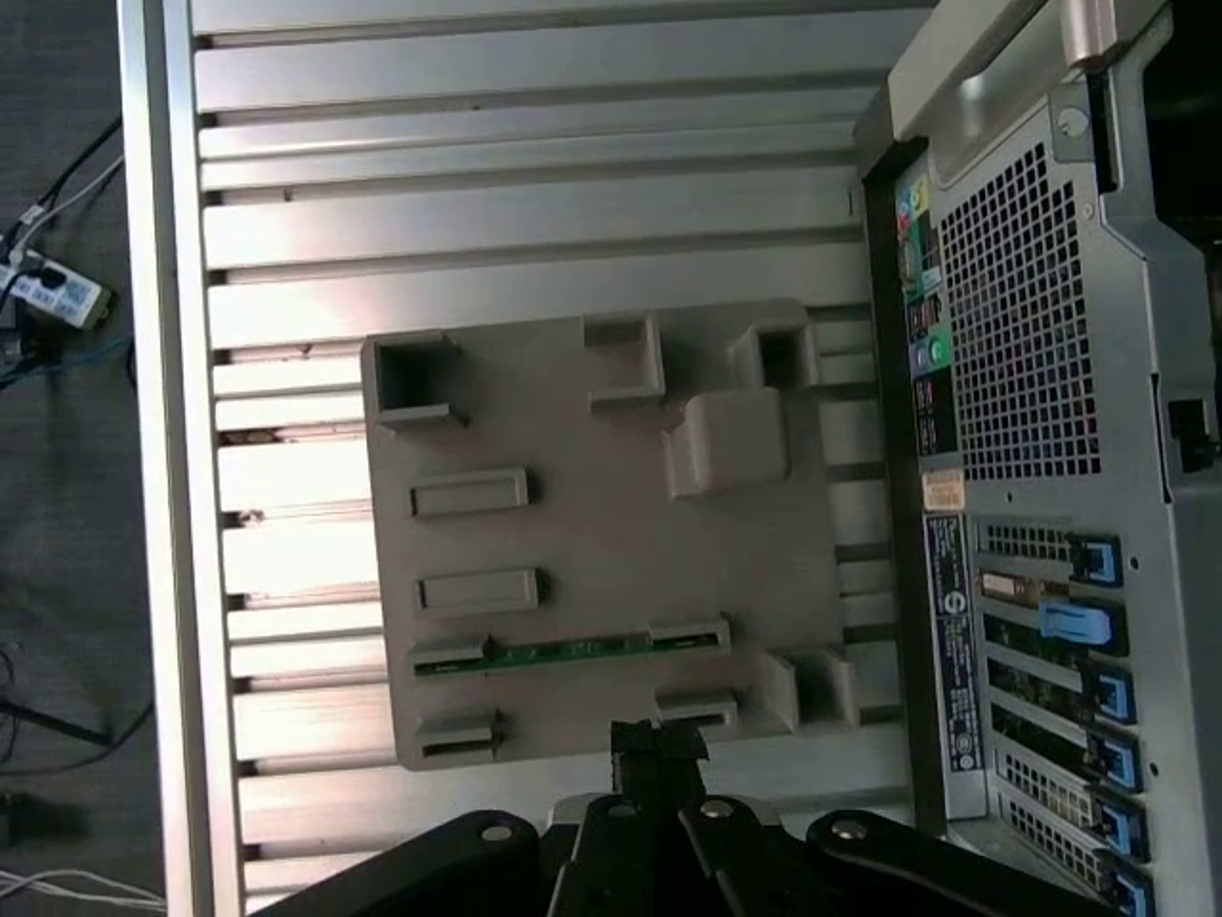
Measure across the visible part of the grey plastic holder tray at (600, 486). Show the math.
True span ≈ 21.5 cm
Edges: (379, 555), (827, 510)
Span in the image = √((827 − 379)² + (555 − 510)²) = 450 px
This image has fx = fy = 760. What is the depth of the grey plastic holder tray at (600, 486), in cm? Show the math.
Depth = focal length × true span ÷ span in the image = 760 × 21.5 ÷ 450 = 36.3 cm
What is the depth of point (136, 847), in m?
1.149
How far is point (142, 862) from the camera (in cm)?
114.9
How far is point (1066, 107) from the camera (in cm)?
22.1
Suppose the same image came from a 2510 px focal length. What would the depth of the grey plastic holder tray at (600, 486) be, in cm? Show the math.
Depth = focal length × true span ÷ span in the image = 2510 × 21.5 ÷ 450 = 119.9 cm
